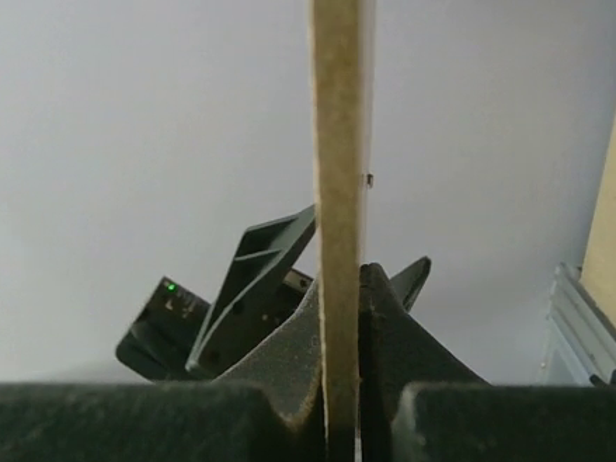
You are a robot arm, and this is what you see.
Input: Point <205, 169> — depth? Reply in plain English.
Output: 738 millimeters from the camera.
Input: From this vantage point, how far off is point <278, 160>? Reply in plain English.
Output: Its depth is about 728 millimeters.
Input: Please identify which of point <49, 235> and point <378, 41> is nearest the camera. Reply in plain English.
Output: It's point <378, 41>.
